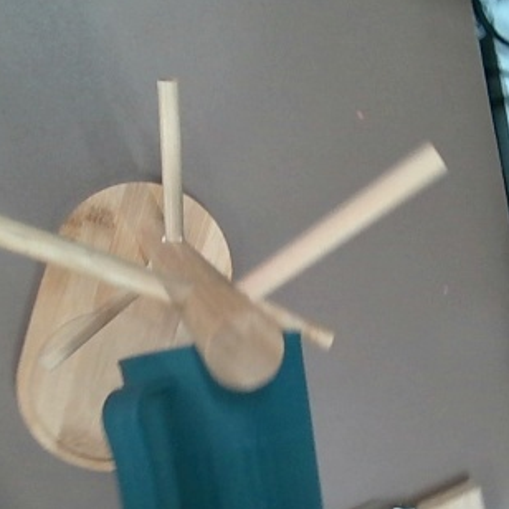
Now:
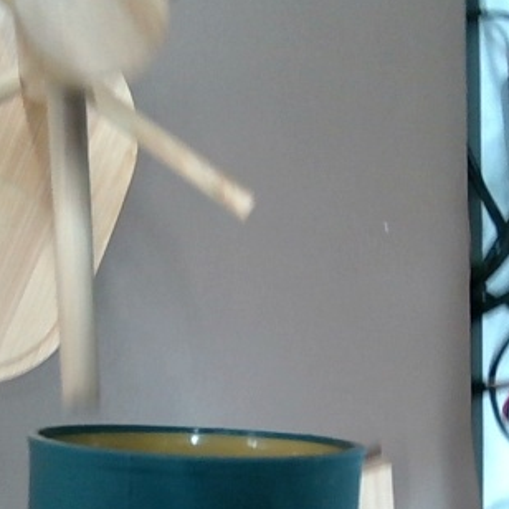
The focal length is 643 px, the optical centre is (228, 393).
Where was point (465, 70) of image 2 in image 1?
[497, 150]
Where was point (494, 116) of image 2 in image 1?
out of view
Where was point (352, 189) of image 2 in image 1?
[412, 265]
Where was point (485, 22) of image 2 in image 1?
out of view
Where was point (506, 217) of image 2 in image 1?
out of view
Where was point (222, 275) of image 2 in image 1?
[310, 353]
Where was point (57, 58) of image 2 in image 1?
[231, 381]
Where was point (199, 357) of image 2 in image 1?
hidden
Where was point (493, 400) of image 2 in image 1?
out of view
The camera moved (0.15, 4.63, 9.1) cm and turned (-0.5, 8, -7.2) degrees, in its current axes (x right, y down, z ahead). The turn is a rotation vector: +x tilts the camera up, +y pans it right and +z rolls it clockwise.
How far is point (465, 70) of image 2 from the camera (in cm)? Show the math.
Match in image 1: (497, 150)
Lens distortion: small
With the camera's turn undone = (497, 150) rotated by (0.5, -8, 7.2) degrees = (424, 184)
Parallax in y = 184 − 70 = 114 px
Pixels from centre = 184 − 393 = -209 px
Depth = (focal length × move down − pixels from centre × move ahead) ÷ parallax = (643 × 4.63 − (-209) × 9.1) ÷ 114 = (2977.09 − (-1901.9)) ÷ 114 = 4878.99 ÷ 114 = 42.8 cm
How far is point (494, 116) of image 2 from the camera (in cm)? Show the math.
Match in image 1: out of view, so can't triangulate
Depth ≈ 44.4 cm
